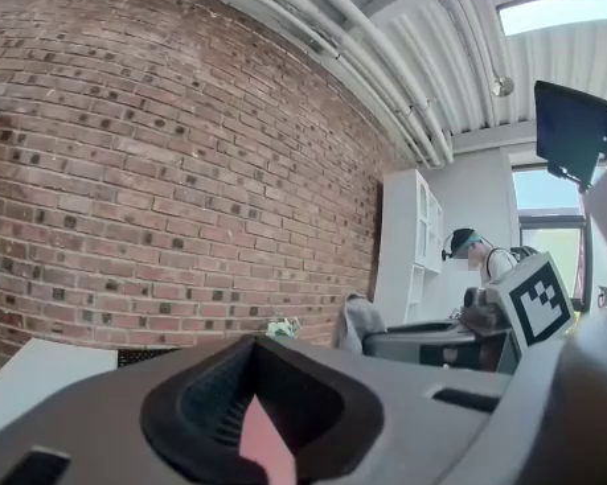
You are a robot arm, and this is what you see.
dist the surface at (290,280) to the surface at (364,95) (m):
1.644
dist the surface at (160,155) to the surface at (241,142) (m):
0.342
dist the surface at (90,197) to the surface at (93,290) (m):
0.297
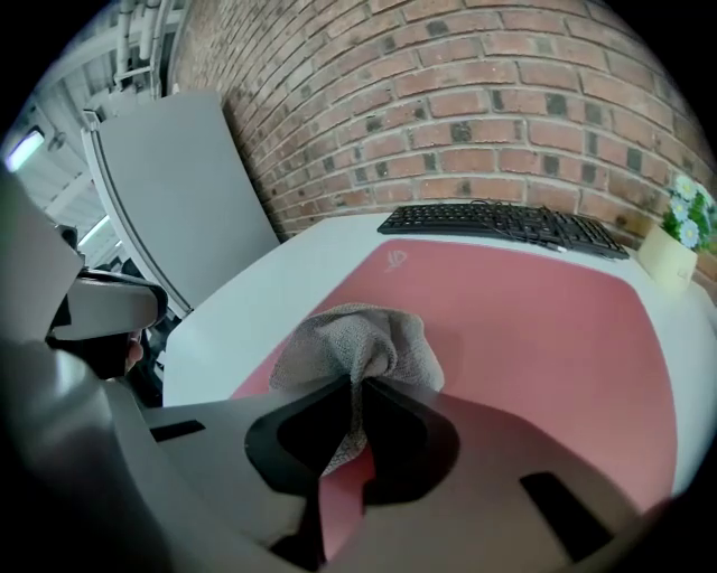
dist the surface at (303,343) to the surface at (450,232) (m):
0.263
dist the surface at (446,210) to the surface at (360,392) (m):
0.325
dist the surface at (461,382) to the surface at (449,320) (m):
0.054
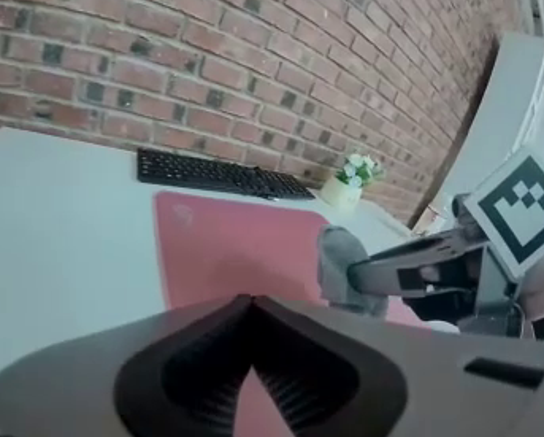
dist the surface at (429,228) to the surface at (78,280) (m):
0.809
dist the surface at (419,89) to the surface at (330,89) (m):
0.482
dist the surface at (313,92) to the surface at (200,255) (m):
0.540
